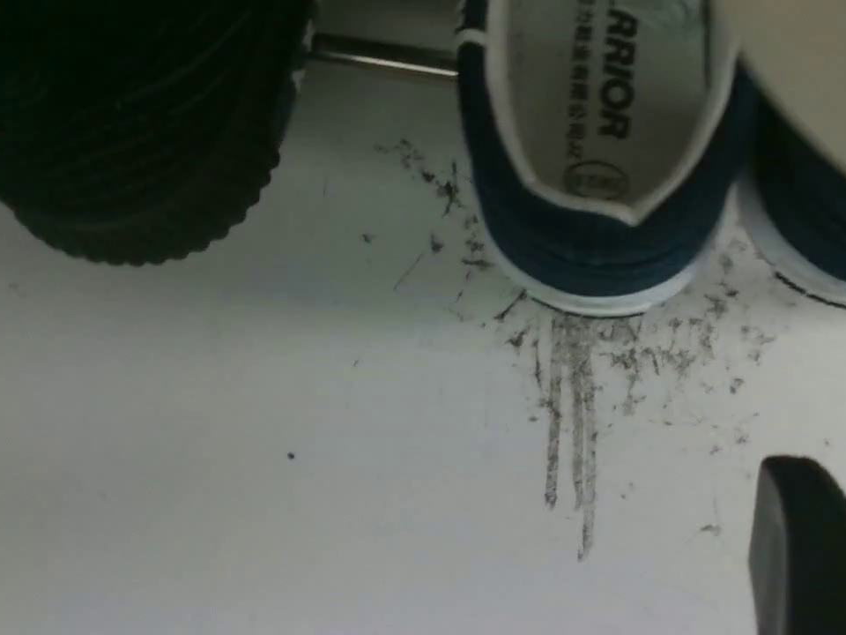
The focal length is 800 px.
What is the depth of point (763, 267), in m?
0.30
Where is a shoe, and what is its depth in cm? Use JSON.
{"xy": [608, 98], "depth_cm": 20.6}
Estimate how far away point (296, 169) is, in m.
0.32
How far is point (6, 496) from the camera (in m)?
0.32
